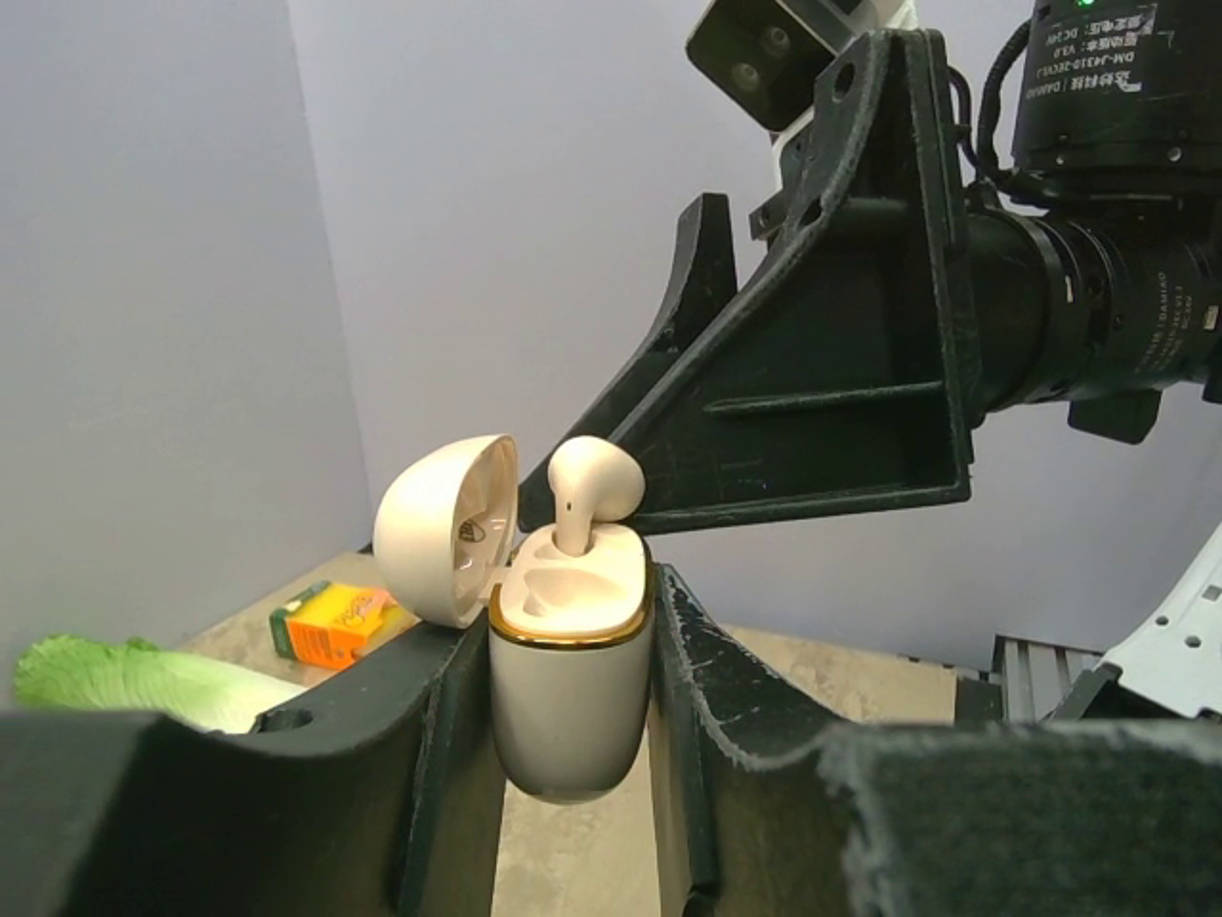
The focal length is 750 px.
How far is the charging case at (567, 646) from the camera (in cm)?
11.4
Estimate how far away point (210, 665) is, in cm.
56.4
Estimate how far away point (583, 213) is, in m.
0.712
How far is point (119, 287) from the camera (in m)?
0.645
